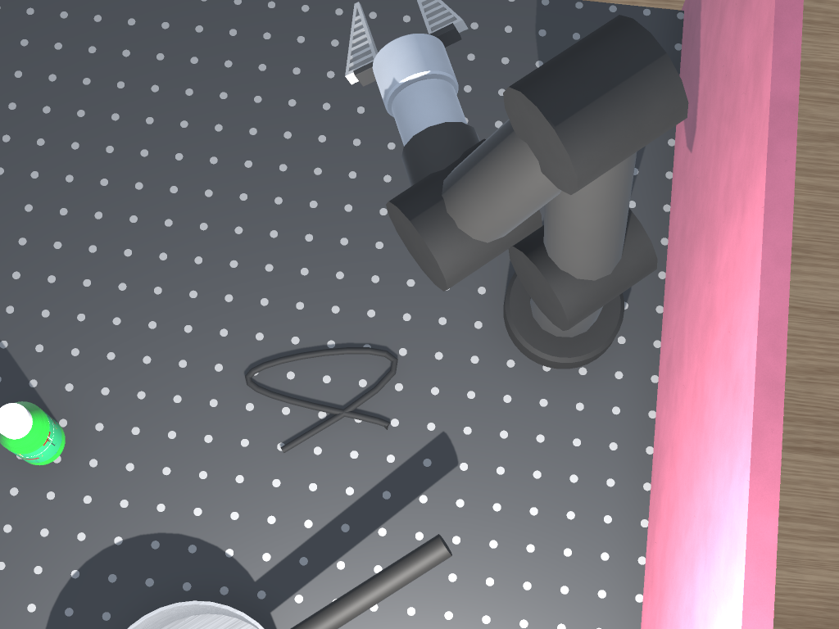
Between the point at (726, 293) and the bottle at (30, 433), what's the distance? Round it. -> approx. 2 feet
What distance is the point at (561, 361) from the camera at? Round it. -> approx. 5 feet
Which is closer: the point at (726, 293), the bottle at (30, 433)? -> the point at (726, 293)
Which sits in front relative to the camera, the point at (649, 79) or the point at (378, 590)? -> the point at (649, 79)
Depth of the point at (63, 269) from the viewer? Round it. -> approx. 5 feet
is the camera less than 2.2 feet away from the point at (390, 577) -> no
How much distance separates the camera from the point at (50, 49)? Round it. -> approx. 5 feet
